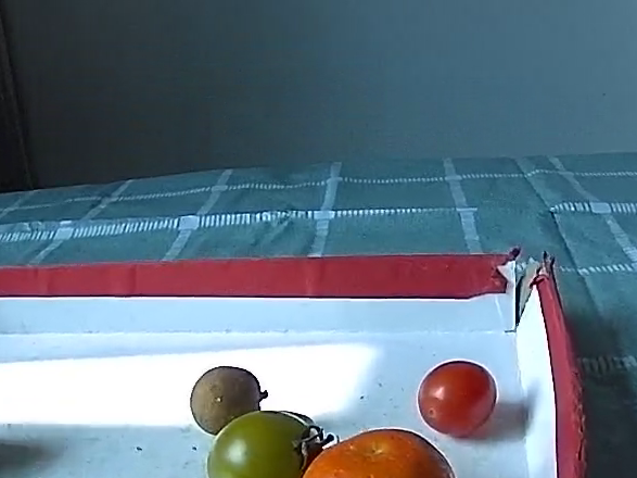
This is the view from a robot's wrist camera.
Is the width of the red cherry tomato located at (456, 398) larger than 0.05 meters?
No.
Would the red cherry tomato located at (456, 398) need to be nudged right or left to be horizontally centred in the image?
Left.
